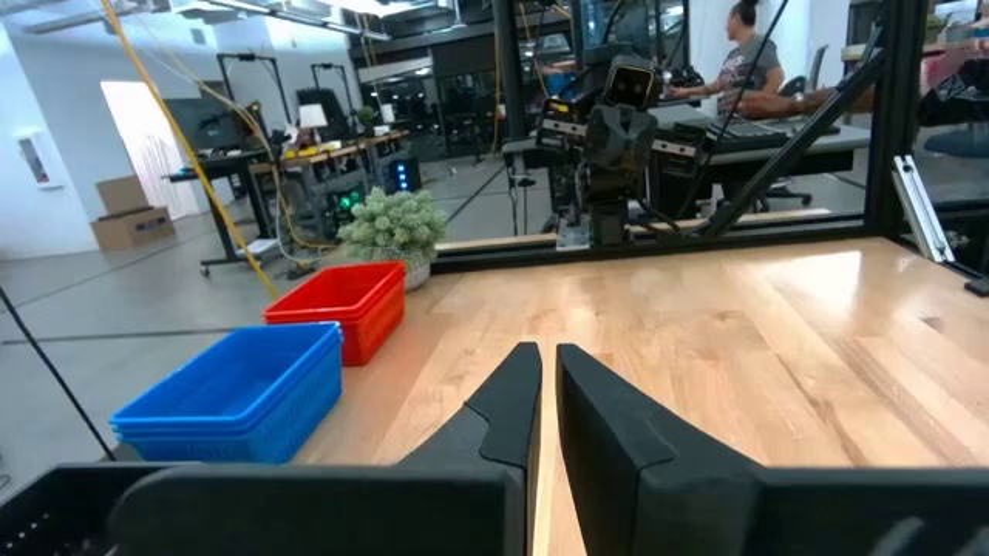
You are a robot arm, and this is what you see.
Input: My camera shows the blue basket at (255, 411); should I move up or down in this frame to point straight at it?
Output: down
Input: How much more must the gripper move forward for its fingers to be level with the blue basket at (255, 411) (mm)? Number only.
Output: 198
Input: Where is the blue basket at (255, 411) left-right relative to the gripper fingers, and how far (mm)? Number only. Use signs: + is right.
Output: -180
